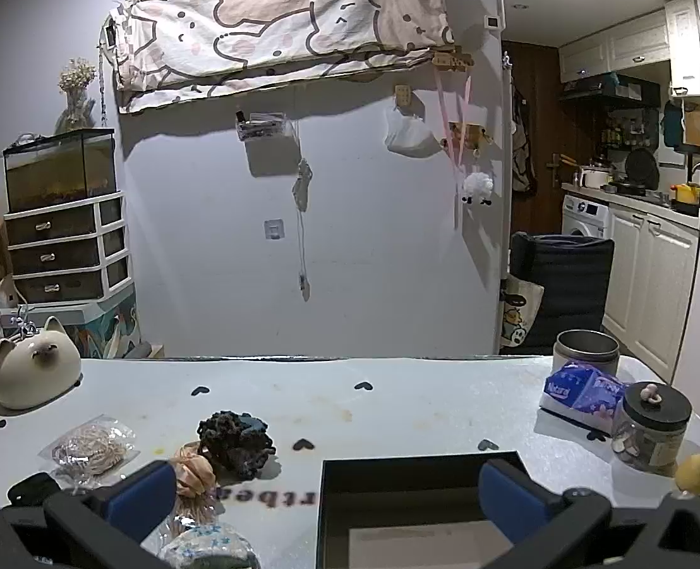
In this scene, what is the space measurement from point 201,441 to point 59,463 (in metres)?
0.198

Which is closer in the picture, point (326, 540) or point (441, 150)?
point (326, 540)

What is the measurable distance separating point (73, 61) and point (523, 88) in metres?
3.027

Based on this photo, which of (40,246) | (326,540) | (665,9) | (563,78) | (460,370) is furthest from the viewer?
(563,78)

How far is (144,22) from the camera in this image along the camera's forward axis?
1160mm

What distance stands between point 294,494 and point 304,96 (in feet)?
3.589

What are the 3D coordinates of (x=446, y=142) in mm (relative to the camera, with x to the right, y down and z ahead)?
(271, -405, 1272)

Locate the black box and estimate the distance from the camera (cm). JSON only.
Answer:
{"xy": [417, 516], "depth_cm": 43.0}

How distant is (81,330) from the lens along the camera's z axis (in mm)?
1128

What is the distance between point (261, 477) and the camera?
1.671 ft

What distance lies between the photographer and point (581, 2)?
6.591 ft

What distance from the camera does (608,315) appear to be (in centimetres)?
260.8

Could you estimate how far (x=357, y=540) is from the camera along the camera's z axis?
0.406m

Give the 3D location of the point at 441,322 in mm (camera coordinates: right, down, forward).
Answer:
(284, 114, 1430)

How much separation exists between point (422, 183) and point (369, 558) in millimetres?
1097

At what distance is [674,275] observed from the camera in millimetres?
1878

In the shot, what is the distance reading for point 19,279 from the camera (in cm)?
116.8

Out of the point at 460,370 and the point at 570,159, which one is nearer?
the point at 460,370
